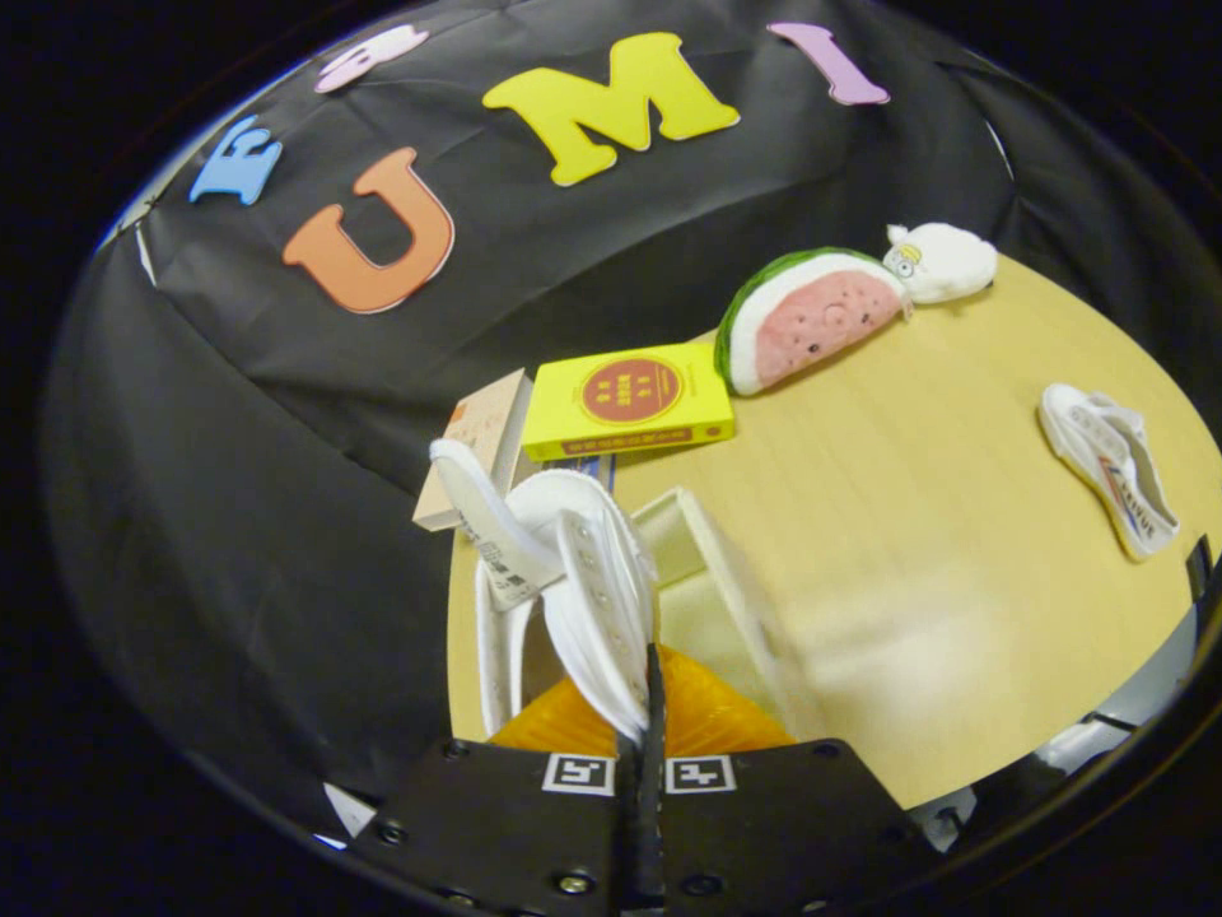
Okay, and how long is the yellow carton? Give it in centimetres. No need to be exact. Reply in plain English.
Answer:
I make the yellow carton about 26 cm.
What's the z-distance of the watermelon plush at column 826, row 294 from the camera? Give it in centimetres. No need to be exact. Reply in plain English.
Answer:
Somewhere near 44 cm.
